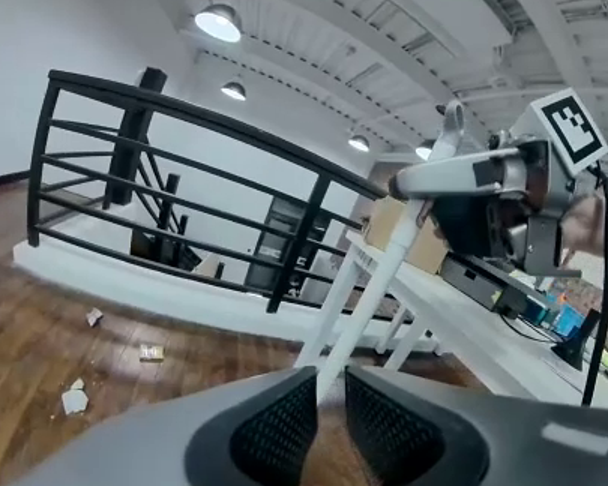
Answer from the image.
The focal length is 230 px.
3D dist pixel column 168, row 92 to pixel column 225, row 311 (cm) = 528
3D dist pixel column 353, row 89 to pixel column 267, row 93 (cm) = 233
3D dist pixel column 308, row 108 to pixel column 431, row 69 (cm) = 376
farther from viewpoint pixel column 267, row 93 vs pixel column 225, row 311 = pixel column 267, row 93
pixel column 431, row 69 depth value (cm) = 238
